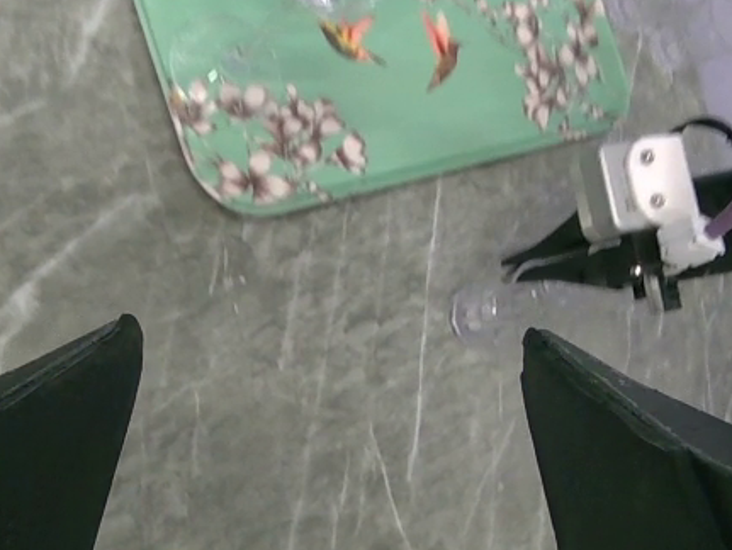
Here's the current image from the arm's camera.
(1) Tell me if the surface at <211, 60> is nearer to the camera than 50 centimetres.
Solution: yes
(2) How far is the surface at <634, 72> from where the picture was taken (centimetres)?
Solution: 67.1 centimetres
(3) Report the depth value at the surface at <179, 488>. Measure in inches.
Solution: 14.3 inches
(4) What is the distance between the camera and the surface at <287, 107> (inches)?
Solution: 17.0 inches
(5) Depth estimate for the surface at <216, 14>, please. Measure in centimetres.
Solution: 41.4 centimetres
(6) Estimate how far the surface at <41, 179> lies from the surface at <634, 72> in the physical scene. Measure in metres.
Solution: 0.571 metres
